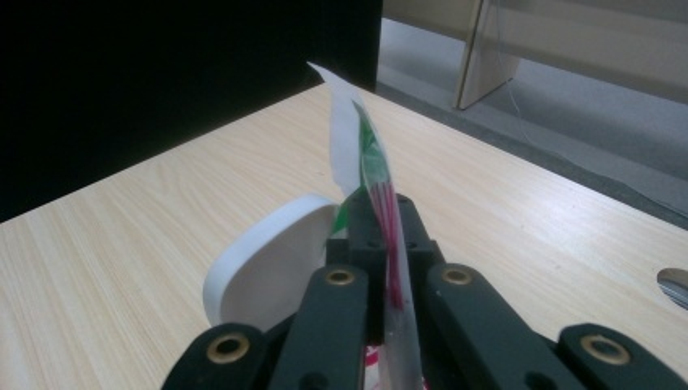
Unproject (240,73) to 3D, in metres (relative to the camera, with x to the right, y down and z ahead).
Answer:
(-0.318, -0.375, 1.091)

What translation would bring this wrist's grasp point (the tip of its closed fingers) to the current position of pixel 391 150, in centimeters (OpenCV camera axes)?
(5.7, -6.7, 36.7)

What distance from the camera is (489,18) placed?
5.191 ft

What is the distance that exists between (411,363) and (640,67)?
68.73 inches

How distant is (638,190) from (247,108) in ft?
5.23

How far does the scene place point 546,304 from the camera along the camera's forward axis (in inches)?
12.13

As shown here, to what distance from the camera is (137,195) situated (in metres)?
0.41

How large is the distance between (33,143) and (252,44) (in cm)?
61.9

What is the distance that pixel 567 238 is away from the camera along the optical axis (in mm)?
364

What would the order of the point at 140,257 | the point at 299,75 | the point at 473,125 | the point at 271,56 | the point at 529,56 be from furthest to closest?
the point at 473,125, the point at 529,56, the point at 299,75, the point at 271,56, the point at 140,257

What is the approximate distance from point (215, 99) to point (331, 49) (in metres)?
0.54

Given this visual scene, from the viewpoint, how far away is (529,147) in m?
1.68

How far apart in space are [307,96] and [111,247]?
365mm

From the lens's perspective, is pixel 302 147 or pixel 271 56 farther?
pixel 271 56

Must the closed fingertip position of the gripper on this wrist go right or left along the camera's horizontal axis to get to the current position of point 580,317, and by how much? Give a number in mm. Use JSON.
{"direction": "right", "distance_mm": 193}

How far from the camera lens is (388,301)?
79 mm

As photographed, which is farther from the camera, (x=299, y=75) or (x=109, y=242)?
(x=299, y=75)

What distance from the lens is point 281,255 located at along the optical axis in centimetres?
14.1

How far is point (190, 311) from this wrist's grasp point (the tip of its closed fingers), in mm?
258

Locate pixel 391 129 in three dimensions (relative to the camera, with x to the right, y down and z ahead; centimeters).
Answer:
(7.1, -9.6, 51.8)

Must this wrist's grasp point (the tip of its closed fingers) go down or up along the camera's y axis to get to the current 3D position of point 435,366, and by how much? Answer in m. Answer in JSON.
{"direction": "down", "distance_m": 0.027}

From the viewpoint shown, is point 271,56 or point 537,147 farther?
point 537,147

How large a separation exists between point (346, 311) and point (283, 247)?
0.268 feet

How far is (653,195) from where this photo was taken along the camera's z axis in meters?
1.44

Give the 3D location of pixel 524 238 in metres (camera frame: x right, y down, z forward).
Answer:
(0.188, 0.045, 0.365)

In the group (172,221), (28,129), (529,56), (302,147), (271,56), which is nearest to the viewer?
(172,221)

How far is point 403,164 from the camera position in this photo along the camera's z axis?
1.493 ft
